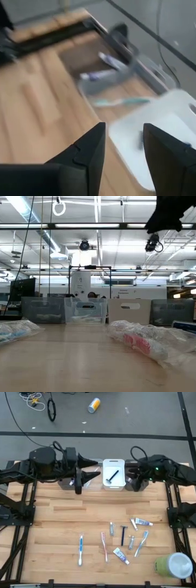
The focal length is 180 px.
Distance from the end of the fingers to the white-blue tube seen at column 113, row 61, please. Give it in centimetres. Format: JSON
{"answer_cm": 44.8}
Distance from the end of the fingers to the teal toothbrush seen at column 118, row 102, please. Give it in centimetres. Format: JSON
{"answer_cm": 36.3}
